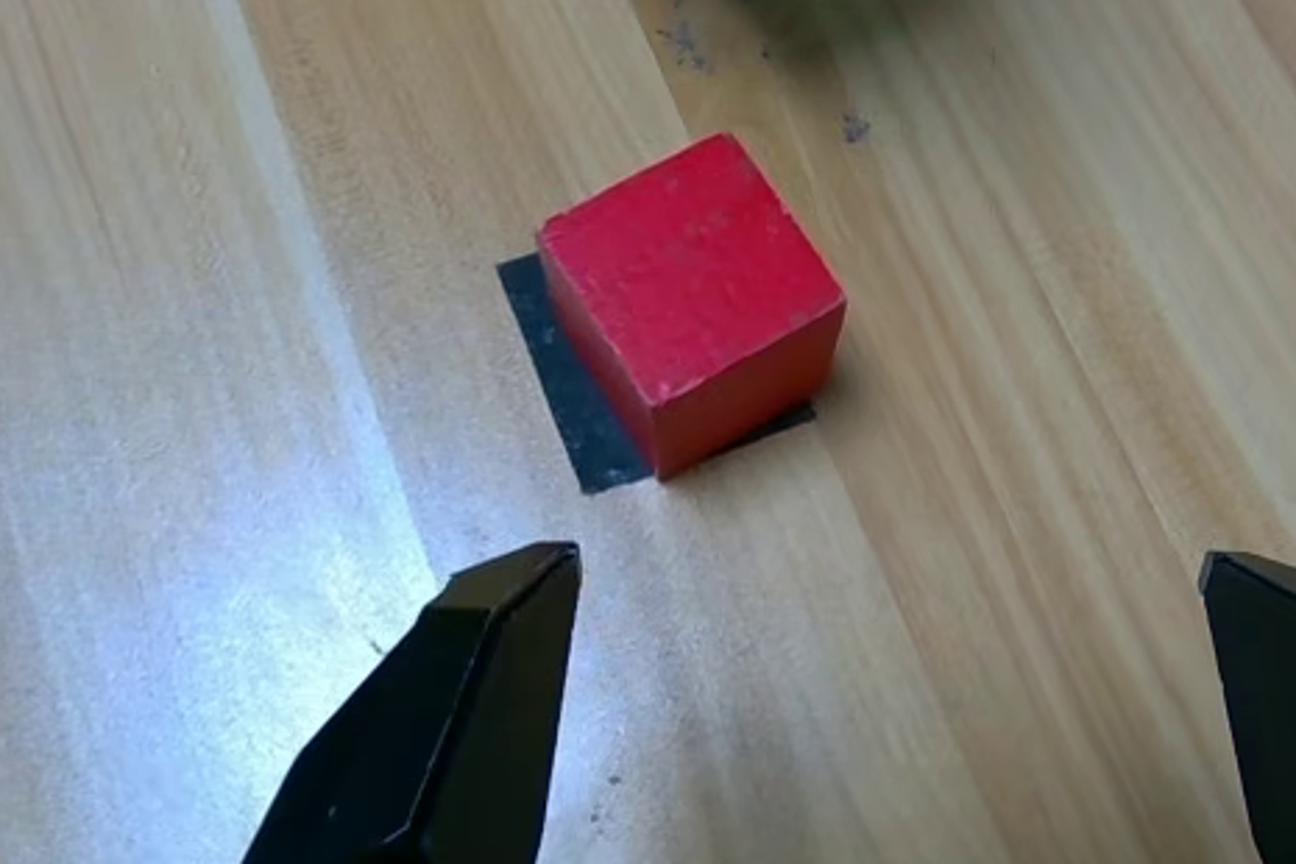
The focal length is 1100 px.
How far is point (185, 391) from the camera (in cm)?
21.4
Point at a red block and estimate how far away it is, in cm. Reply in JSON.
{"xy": [698, 302], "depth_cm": 18.9}
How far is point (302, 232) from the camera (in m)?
0.226
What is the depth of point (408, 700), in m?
0.092
